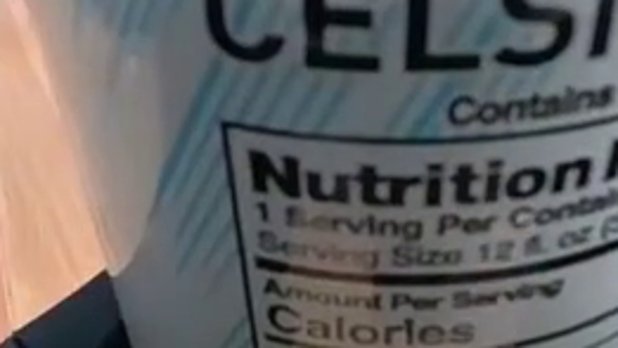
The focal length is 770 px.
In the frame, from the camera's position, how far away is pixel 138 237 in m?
0.06

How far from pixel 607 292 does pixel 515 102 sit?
2.2cm

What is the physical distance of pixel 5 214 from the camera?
14.64 inches

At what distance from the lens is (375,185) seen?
0.173 feet

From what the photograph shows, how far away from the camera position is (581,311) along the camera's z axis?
0.203ft

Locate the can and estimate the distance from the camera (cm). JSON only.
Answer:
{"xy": [415, 91], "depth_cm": 4.9}

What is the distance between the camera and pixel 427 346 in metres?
0.06

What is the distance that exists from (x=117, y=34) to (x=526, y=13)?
2.7 centimetres

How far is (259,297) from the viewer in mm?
61

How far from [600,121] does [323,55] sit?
0.064 feet

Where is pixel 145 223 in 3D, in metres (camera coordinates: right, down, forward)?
(-0.013, 0.004, 0.062)

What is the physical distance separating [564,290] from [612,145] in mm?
13

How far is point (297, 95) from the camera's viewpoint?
0.164ft

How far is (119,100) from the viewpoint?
0.06 m

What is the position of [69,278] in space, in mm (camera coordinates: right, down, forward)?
(-108, 47, 353)
